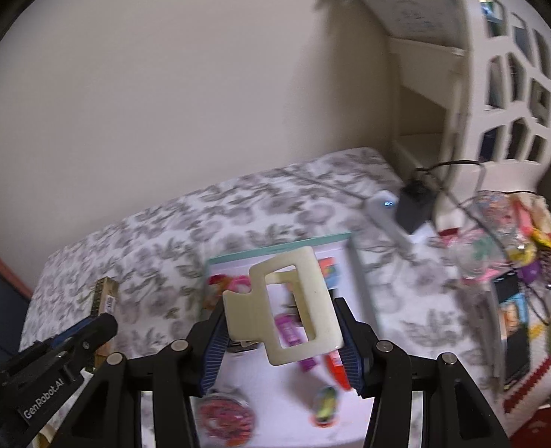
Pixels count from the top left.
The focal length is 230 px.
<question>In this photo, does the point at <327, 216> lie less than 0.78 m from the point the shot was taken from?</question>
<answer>Yes.</answer>
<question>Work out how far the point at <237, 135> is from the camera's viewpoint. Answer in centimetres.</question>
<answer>50 cm.</answer>
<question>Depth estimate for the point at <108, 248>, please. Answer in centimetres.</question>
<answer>50 cm.</answer>
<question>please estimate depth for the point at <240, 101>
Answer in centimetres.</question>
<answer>44 cm.</answer>
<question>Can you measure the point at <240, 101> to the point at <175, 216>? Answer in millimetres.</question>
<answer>296 mm.</answer>
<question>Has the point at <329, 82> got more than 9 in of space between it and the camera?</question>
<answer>Yes.</answer>
